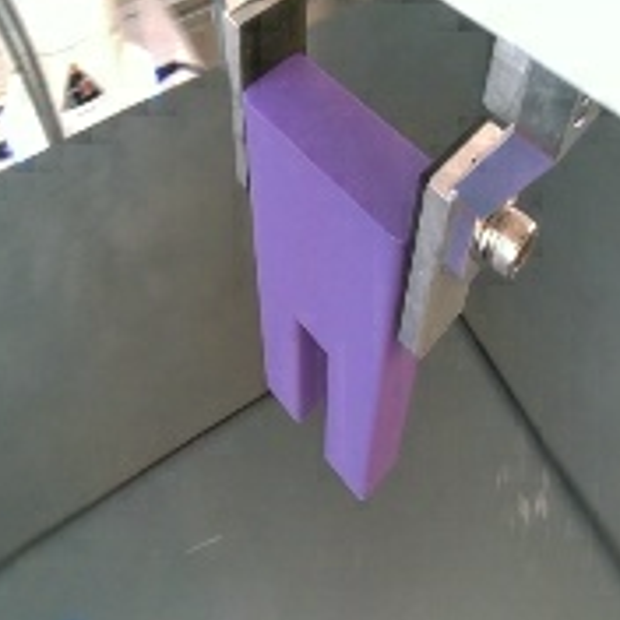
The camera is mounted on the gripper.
Query: Can you estimate how far the surface at 396,170 is from the surface at 311,118 (inches)?
Result: about 1 inch
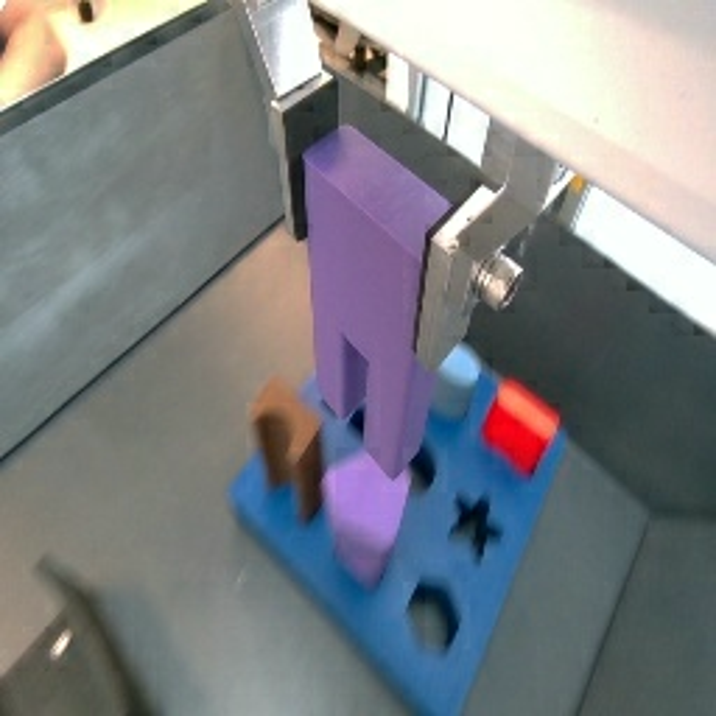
Query: Can you estimate how far the surface at 323,261 is from the surface at 538,311 (inches)?
Result: about 14 inches
